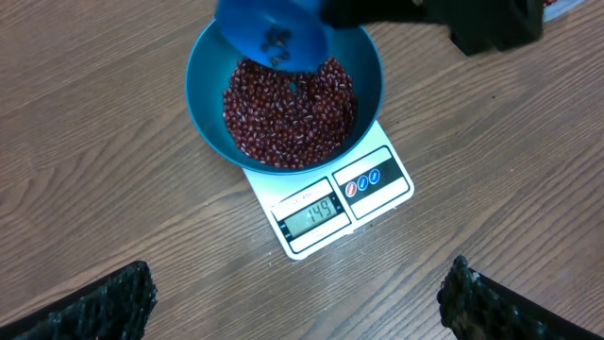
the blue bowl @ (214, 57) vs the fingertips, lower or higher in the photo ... higher
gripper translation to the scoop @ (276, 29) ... 0.019 m to the left; 0.066 m up; 0.177 m forward
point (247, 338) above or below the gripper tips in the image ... below
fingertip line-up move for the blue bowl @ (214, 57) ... 0.083 m to the left; 0.042 m up
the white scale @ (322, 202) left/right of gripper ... right
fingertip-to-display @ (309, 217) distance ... 0.223 m
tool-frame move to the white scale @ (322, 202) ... 0.020 m to the right; 0.099 m down; 0.203 m forward
